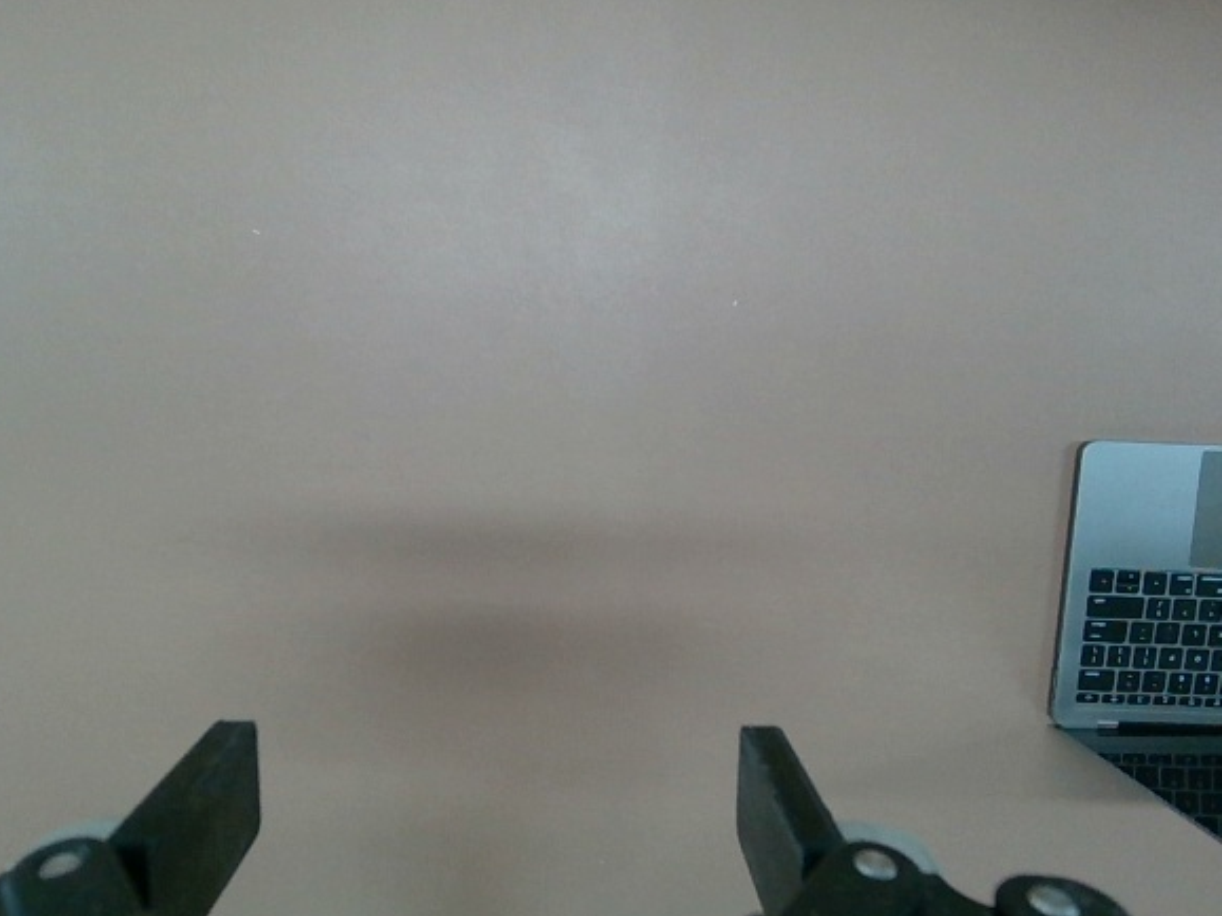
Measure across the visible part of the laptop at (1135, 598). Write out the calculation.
Real size ~ 24.1 cm
Opposite edges: (1135, 442), (1135, 777)
Apparent size = 777 - 442 = 335 px
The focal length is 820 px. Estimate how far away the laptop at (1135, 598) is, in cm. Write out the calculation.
Depth = focal length * real size / apparent size = 820 * 24.1 / 335 = 59.0 cm
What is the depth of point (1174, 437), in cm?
57.1
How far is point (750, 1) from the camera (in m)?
0.537
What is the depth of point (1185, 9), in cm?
53.9
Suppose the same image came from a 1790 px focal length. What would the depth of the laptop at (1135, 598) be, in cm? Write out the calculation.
Depth = focal length * real size / apparent size = 1790 * 24.1 / 335 = 128.8 cm
